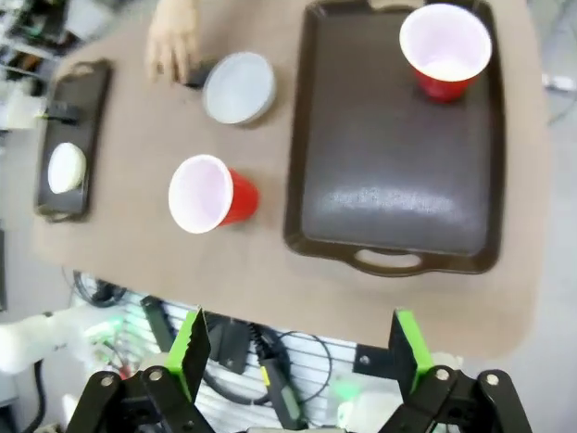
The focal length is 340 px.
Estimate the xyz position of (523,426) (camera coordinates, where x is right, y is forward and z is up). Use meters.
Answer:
(0.066, 0.064, -0.058)

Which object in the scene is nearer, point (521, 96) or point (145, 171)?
point (521, 96)

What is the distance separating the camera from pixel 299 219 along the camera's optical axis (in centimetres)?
47.3

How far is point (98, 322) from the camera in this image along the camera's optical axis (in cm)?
79.1

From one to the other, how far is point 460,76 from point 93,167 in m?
0.722

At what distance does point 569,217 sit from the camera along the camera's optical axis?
2.449 feet

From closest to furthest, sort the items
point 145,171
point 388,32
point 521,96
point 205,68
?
point 521,96
point 388,32
point 205,68
point 145,171

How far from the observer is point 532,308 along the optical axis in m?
0.353

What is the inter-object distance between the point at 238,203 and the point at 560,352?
1.044 metres

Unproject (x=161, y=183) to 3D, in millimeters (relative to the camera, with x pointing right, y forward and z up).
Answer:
(-231, 581, 61)

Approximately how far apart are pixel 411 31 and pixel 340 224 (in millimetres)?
264

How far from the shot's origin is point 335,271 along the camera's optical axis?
45.7 cm

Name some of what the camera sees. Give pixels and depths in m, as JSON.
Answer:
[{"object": "counter", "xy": [124, 152], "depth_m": 0.626}, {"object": "bowl", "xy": [239, 87], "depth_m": 0.521}]

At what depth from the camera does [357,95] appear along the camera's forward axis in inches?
17.53

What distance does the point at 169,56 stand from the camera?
448mm

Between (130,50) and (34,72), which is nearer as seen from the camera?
(130,50)

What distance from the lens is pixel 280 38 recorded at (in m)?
0.498

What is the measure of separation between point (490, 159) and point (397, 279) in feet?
0.657
